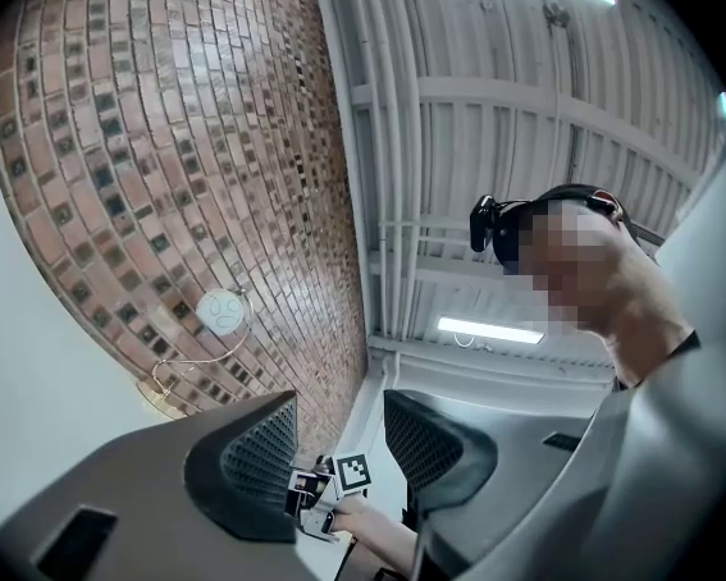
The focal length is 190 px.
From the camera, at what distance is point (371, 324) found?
288.7 cm

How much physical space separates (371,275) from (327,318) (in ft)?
3.987

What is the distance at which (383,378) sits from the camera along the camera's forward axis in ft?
9.432

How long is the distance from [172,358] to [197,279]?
0.260 meters

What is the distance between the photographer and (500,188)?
59.57 inches

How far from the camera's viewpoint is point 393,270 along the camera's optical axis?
1969mm

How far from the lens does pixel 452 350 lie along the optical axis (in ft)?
9.578

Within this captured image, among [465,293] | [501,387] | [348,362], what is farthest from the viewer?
[501,387]

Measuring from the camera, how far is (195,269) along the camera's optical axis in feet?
1.504

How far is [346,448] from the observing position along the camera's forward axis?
7.414 ft

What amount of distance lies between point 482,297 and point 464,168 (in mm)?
1541

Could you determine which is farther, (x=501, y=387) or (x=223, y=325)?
(x=501, y=387)

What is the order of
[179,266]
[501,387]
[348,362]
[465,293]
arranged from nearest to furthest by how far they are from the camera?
[179,266], [348,362], [465,293], [501,387]

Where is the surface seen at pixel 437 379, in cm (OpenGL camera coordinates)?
(125.4, -146.6, -298.9)

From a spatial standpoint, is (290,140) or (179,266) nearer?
(179,266)

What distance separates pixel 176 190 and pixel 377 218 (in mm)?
1960

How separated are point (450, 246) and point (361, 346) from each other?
1.642m

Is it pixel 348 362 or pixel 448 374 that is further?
pixel 448 374

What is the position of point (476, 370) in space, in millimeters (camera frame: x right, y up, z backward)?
(1876, -1286, -2837)

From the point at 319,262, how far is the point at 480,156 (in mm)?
1693

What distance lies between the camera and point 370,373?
3.129 m

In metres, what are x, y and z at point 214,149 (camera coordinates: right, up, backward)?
(-0.450, 0.450, -0.421)

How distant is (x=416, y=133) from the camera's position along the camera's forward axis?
115.8cm
